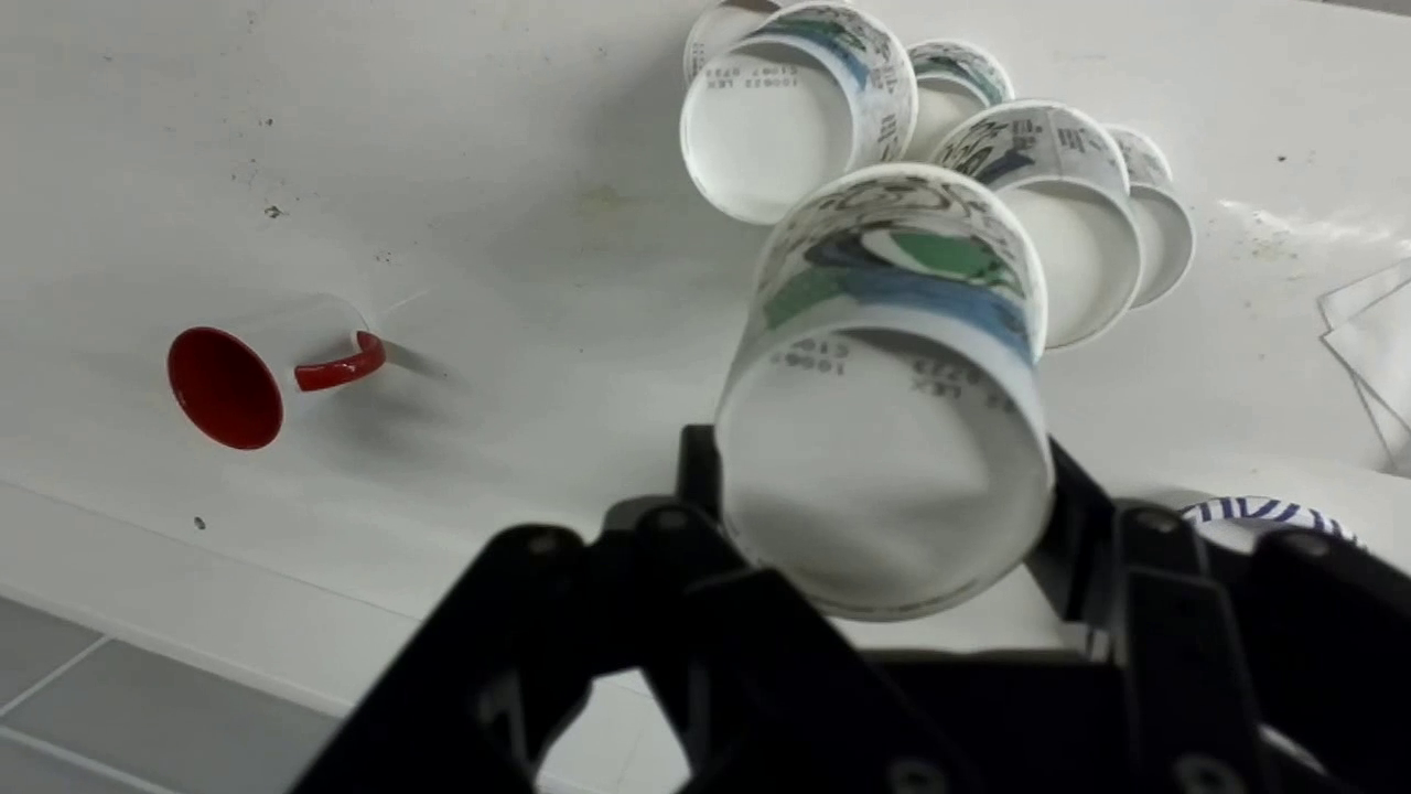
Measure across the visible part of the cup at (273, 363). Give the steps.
Physical size ≈ 7.1 cm
Endpoints: (242, 317), (306, 410)
Apparent size = √((306 − 242)² + (410 − 317)²) = 113 px
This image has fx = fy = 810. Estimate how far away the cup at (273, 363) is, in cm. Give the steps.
Distance from the camera = focal length × physical size ÷ apparent size = 810 × 7.1 ÷ 113 = 50.9 cm
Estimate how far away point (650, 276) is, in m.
0.540
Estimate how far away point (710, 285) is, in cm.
53.2
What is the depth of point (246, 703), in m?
0.647
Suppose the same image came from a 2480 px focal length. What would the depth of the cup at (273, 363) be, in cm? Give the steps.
Distance from the camera = focal length × physical size ÷ apparent size = 2480 × 7.1 ÷ 113 = 155.8 cm
